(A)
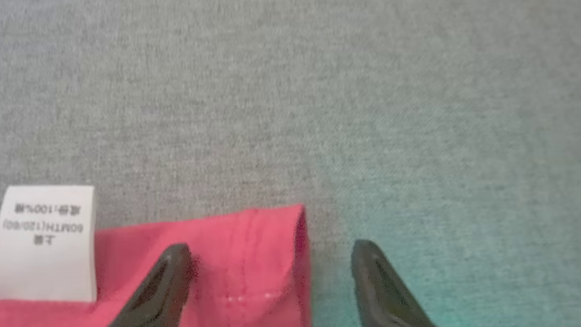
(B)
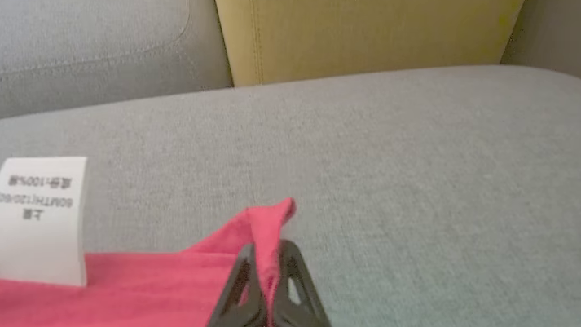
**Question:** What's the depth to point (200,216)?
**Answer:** The camera is 19.7 cm from point (200,216).

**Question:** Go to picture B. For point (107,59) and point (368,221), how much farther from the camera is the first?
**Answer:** I'd say 24.3 cm.

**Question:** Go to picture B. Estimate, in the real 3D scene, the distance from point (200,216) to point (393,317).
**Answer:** Looks like 10.2 cm.

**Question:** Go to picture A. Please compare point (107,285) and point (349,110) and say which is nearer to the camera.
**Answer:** Point (107,285) is closer.

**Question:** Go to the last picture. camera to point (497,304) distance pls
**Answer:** It's roughly 16.4 cm from the lens.

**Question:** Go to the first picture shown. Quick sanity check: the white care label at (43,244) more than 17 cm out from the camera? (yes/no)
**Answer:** No

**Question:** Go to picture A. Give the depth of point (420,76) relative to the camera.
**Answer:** Maybe 14.6 cm.

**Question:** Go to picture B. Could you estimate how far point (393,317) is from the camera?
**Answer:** Roughly 15.7 cm.

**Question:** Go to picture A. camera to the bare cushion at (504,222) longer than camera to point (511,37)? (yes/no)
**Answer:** No

